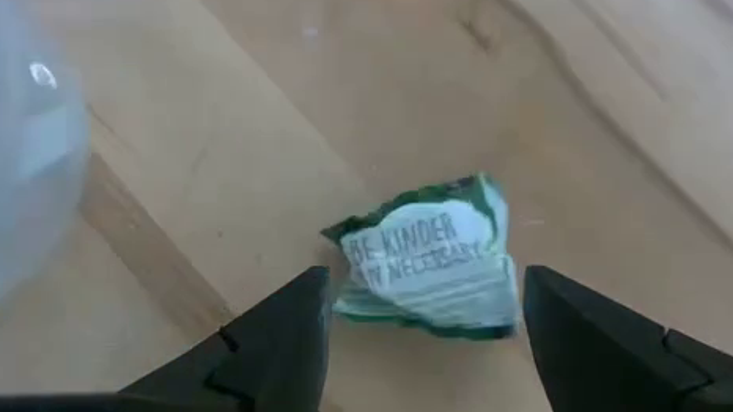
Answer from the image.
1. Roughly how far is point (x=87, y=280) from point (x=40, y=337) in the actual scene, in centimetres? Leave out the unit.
1.8
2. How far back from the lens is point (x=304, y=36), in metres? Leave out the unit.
0.129
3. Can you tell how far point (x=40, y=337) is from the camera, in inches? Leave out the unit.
5.0
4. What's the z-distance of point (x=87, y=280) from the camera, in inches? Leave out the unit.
5.0
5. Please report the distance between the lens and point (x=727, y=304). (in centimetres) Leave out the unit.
12.5
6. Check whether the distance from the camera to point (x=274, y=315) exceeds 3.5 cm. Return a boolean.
True
